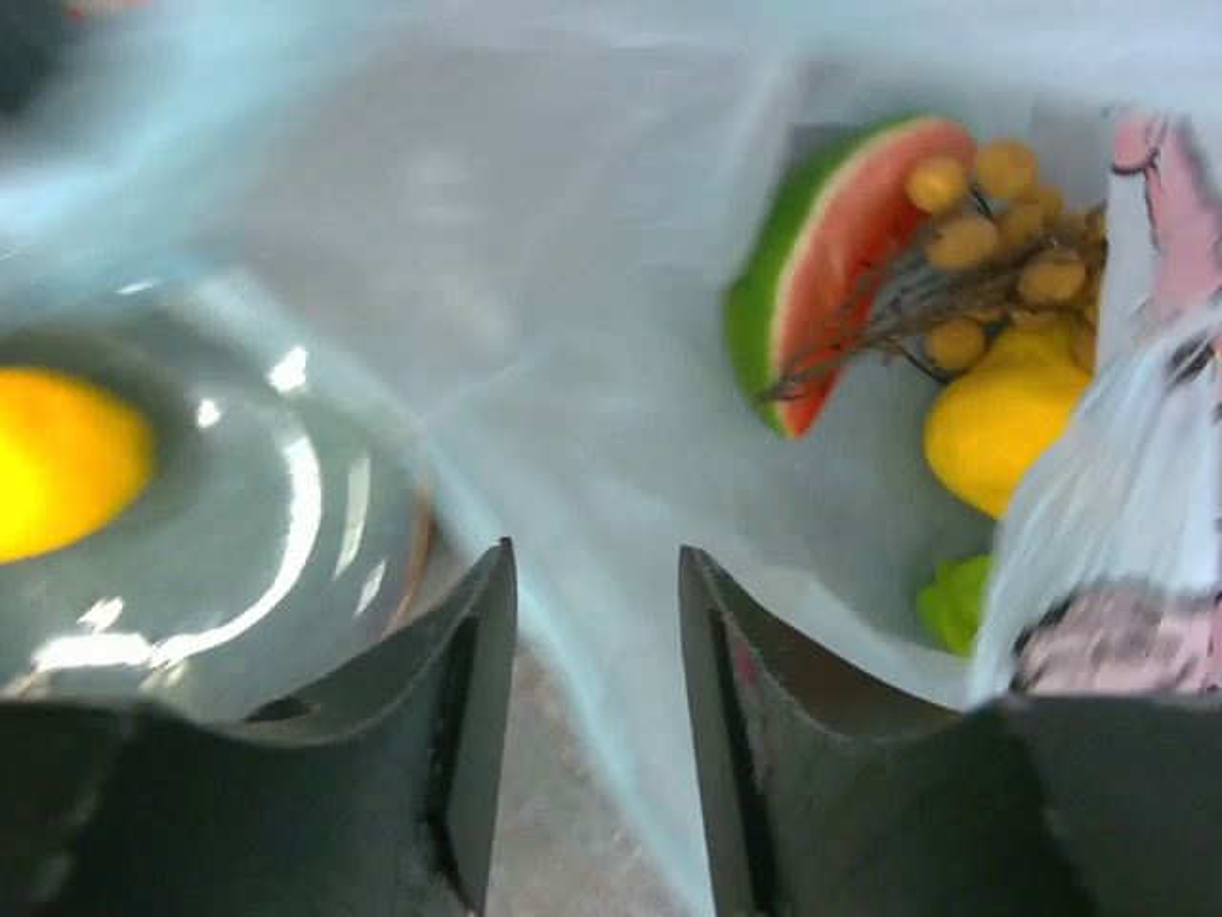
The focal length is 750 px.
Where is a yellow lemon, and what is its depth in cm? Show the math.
Pixel: (79, 459)
Endpoints: (77, 381), (77, 539)
Span in pixels = 539 - 381 = 158 px
True span ≈ 5.6 cm
Depth = focal length · true span / span in pixels = 750 · 5.6 / 158 = 26.6 cm
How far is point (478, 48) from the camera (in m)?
0.31
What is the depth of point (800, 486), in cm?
33.8
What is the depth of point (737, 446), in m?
0.33
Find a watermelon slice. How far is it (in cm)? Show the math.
Pixel: (842, 218)
Endpoints: (745, 390), (910, 117)
Span in pixels = √((910 - 745)² + (390 - 117)²) = 319 px
True span ≈ 13.2 cm
Depth = focal length · true span / span in pixels = 750 · 13.2 / 319 = 31.0 cm
